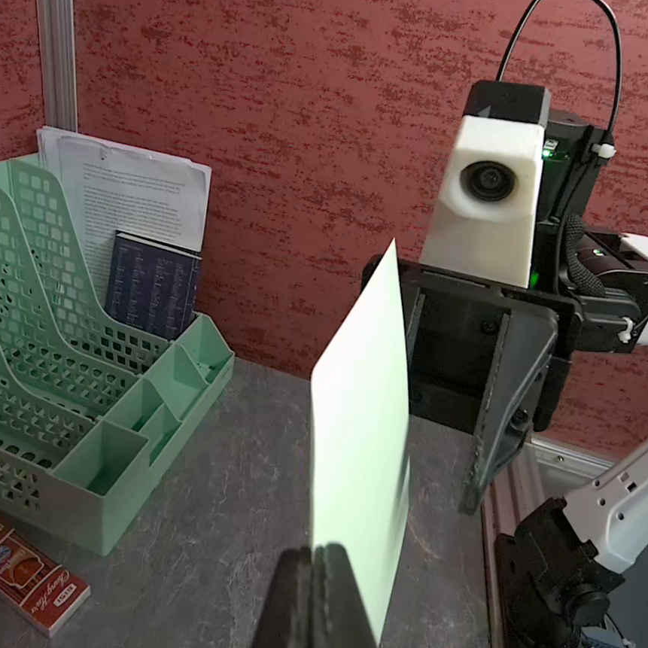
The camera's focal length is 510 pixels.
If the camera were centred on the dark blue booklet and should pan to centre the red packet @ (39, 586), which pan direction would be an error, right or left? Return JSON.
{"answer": "right"}
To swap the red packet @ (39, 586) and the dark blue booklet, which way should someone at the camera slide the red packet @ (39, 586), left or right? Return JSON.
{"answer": "right"}
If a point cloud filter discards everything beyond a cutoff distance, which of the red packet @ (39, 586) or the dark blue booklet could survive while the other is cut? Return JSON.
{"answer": "the red packet"}
